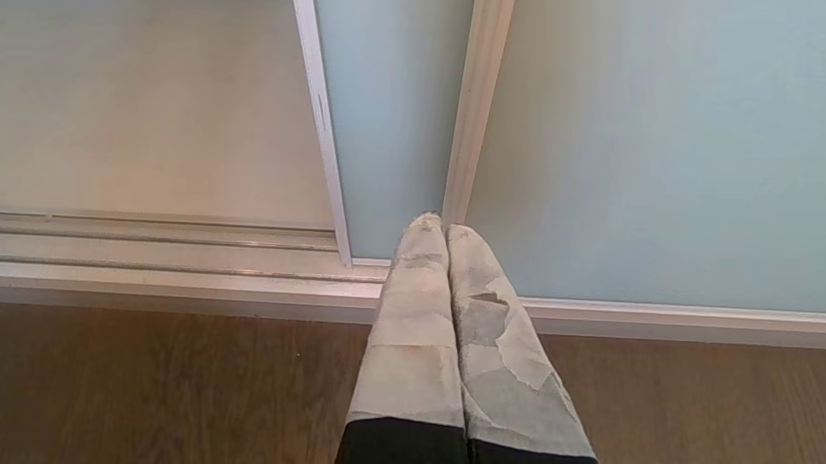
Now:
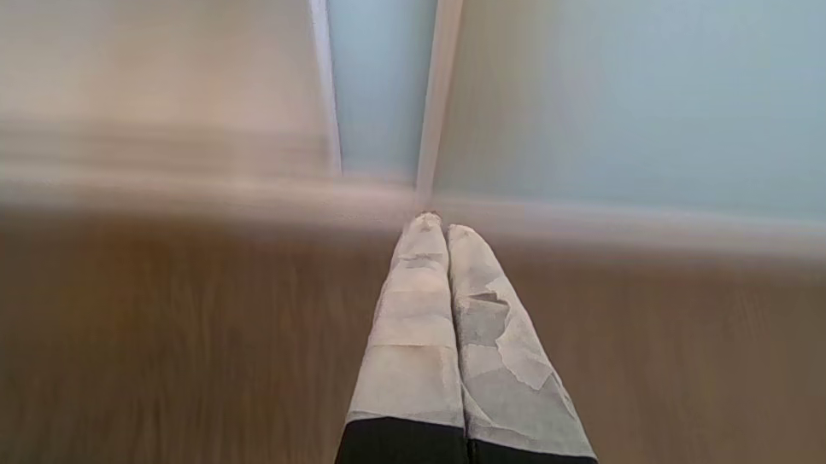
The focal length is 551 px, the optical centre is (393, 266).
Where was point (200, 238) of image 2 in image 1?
[199, 332]
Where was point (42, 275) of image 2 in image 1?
[30, 376]
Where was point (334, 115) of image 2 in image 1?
[340, 216]
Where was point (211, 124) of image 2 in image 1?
[210, 209]
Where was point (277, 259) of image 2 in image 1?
[282, 356]
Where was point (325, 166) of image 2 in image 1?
[333, 260]
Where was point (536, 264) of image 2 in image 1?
[568, 357]
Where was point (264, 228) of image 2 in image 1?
[268, 321]
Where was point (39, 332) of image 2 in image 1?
[25, 443]
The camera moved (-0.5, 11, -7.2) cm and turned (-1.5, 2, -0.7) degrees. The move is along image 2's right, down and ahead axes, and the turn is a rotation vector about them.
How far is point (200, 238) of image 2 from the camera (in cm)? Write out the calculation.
Match in image 1: (199, 332)
Lens distortion: small
With the camera's turn undone = (199, 332) rotated by (1.5, -2, 0.7) degrees = (177, 316)
Disparity in y = 316 − 238 = 78 px
Pixels from centre = 316 − 266 = 50 px
Depth = (focal length × move down − pixels from centre × move ahead) ÷ disparity = (551 × 11 − 50 × (-7.2)) ÷ 78 = (6061 − (-360)) ÷ 78 = 6421 ÷ 78 = 82.3 cm
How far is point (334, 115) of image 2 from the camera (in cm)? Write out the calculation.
Match in image 1: (340, 216)
Lens distortion: small
With the camera's turn undone = (340, 216) rotated by (1.5, -2, 0.7) degrees = (321, 200)
Disparity in y = 200 − 115 = 85 px
Pixels from centre = 200 − 266 = -66 px
Depth = (focal length × move down − pixels from centre × move ahead) ÷ disparity = (551 × 11 − (-66) × (-7.2)) ÷ 85 = (6061 − 475.2) ÷ 85 = 5585.8 ÷ 85 = 65.7 cm
